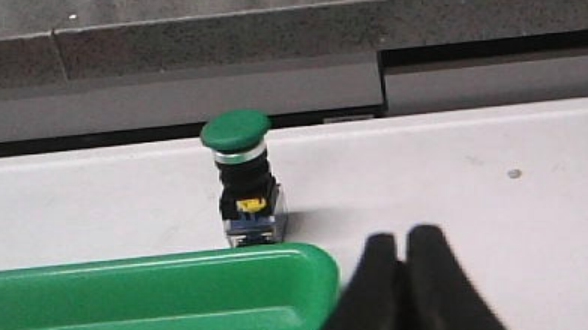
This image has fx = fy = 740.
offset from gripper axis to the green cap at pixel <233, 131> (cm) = 9.5 to the left / 9.5 down
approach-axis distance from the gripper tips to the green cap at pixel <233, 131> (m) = 0.270
